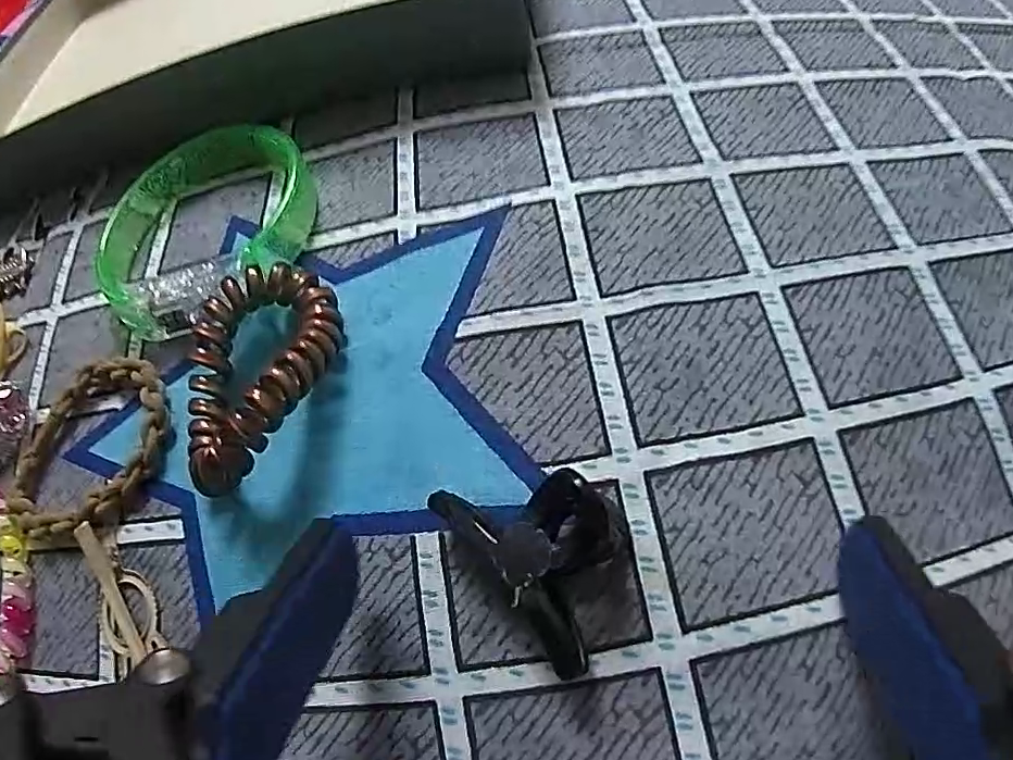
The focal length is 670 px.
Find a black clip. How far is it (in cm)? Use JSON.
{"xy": [567, 526], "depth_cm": 11.8}
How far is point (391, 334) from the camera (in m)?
0.158
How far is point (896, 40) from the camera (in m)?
0.199
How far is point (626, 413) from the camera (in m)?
0.139
